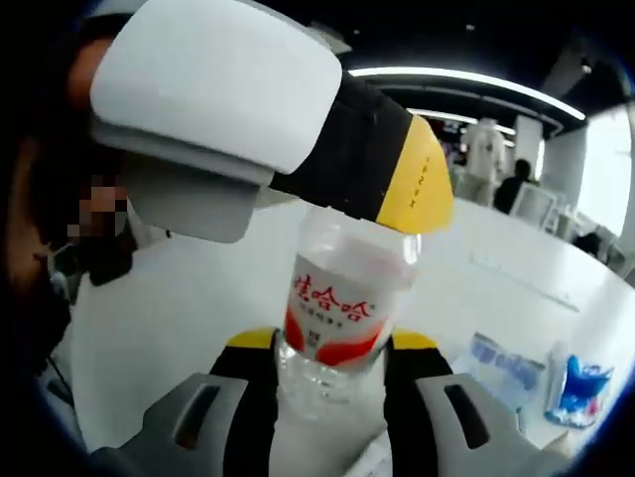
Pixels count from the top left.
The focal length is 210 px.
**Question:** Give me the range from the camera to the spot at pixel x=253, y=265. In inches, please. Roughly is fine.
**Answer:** 11 in

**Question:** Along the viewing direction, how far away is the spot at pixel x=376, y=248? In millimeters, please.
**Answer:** 72 mm

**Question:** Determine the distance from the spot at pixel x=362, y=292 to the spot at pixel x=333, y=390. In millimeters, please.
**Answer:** 61 mm

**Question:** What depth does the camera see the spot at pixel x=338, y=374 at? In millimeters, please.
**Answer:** 84 mm

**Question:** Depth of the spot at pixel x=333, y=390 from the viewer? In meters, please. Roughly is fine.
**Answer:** 0.09 m

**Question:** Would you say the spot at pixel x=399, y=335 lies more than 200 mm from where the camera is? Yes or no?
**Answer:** No

